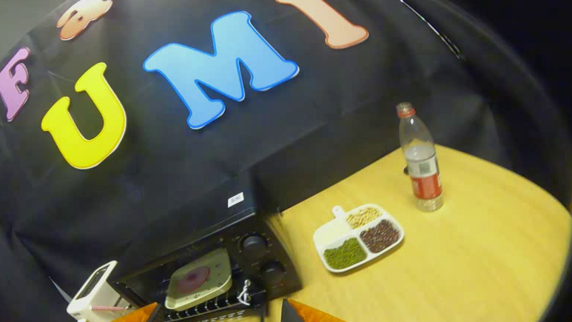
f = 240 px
What's the camera depth reading for the spot at pixel (189, 176)?
56.9 cm

At which pixel can you see a divided plate, and how far away, in cm? It may not be in the frame, in which case answer "absent".
(357, 236), 43.2 cm

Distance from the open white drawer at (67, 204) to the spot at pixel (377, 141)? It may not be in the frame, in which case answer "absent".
absent

